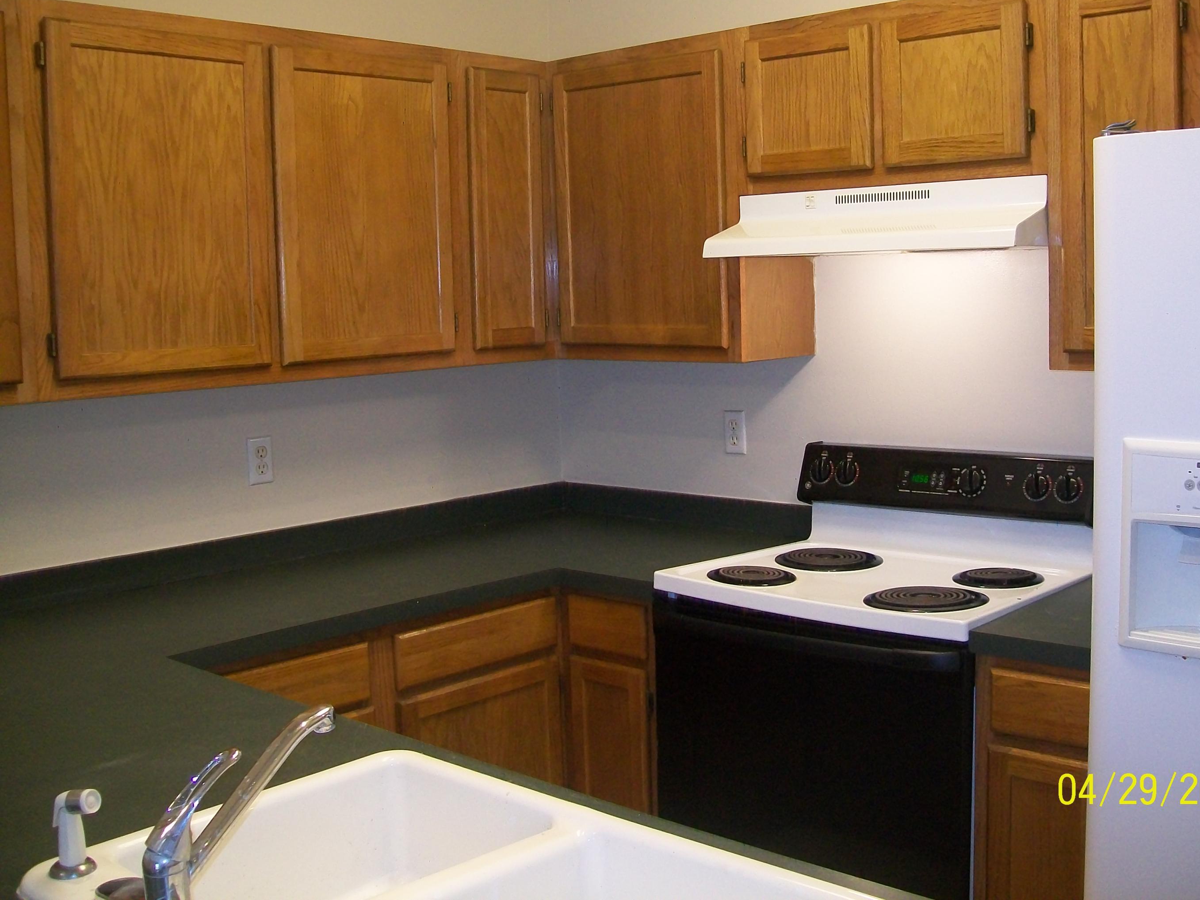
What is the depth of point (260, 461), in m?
3.167
